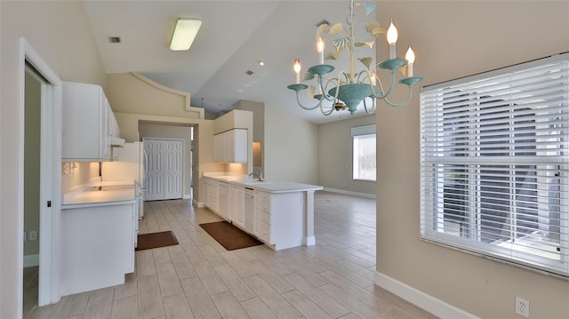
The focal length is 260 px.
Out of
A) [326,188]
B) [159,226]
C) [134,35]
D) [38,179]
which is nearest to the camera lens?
[38,179]

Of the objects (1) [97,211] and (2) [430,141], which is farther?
(1) [97,211]

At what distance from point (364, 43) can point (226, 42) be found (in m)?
3.86

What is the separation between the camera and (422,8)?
2.32m

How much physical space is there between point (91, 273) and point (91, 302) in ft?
1.10

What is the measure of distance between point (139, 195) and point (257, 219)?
2339 millimetres

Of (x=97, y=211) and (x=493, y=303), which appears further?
(x=97, y=211)

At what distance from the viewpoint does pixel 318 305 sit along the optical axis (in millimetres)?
2373

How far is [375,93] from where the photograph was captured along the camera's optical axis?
5.29 ft

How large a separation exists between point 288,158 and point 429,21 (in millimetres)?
8245

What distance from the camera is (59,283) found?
2.46 meters

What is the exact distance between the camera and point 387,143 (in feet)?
8.62

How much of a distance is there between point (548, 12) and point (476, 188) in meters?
1.19

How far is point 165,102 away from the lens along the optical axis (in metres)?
6.69

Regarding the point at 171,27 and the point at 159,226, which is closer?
the point at 171,27

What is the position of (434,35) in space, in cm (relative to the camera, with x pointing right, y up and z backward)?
(126, 105, -223)

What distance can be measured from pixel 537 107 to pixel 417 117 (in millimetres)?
794

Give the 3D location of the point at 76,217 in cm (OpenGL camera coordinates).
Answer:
(-205, -57, -262)

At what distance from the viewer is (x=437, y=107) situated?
2.23 meters

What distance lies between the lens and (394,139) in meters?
2.56

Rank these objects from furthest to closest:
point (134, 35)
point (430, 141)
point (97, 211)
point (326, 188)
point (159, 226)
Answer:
point (326, 188)
point (159, 226)
point (134, 35)
point (97, 211)
point (430, 141)

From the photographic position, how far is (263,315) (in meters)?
2.23

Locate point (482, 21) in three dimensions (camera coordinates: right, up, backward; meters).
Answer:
(1.44, 1.00, -1.92)
